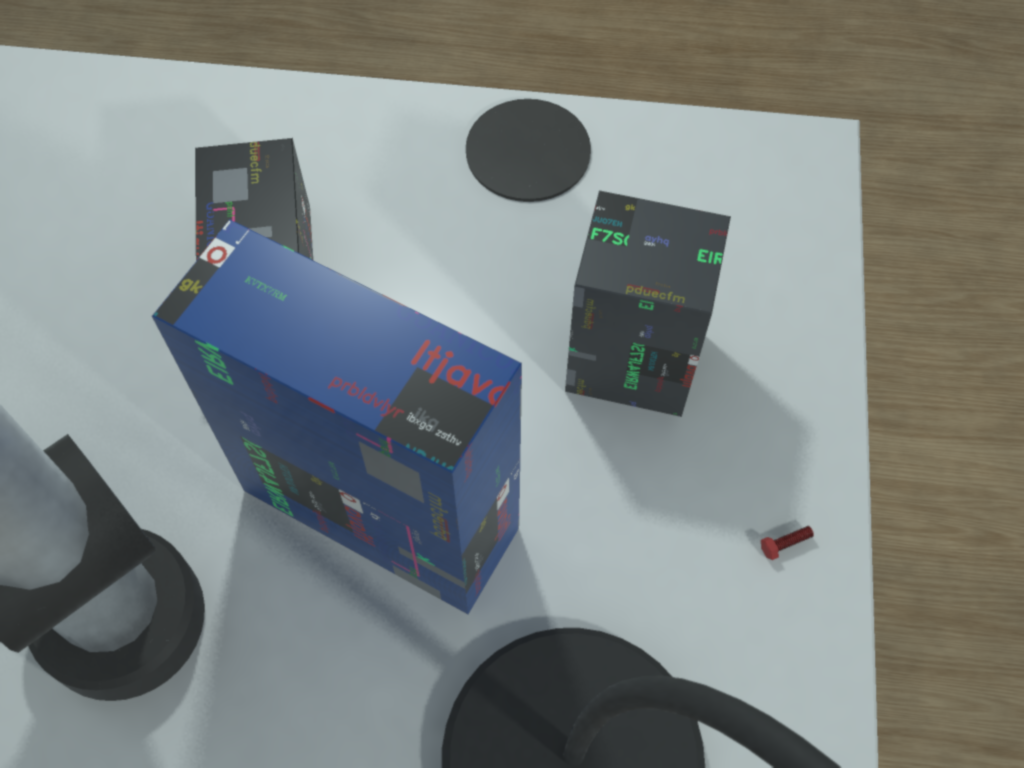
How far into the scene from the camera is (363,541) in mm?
687

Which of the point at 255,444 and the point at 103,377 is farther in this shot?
the point at 103,377

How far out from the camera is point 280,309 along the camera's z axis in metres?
0.548

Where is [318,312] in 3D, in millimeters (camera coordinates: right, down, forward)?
(-90, -33, 548)

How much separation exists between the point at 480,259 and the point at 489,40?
3.853ft

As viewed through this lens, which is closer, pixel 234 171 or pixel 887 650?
pixel 234 171

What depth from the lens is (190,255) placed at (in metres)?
0.819

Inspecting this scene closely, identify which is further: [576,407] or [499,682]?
[576,407]

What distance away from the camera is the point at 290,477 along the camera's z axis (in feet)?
2.146

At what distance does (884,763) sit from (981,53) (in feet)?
3.728

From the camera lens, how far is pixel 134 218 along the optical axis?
0.833m

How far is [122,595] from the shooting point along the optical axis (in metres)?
0.618

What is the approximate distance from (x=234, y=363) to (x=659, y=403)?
1.004ft

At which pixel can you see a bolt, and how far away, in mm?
(784, 542), 713 mm

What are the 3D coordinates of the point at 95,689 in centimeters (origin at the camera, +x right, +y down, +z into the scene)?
(-22.9, 16.8, 65.1)

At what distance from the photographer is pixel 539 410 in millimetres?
764

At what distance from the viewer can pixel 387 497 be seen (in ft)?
1.937

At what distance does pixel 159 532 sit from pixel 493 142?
1.183 ft
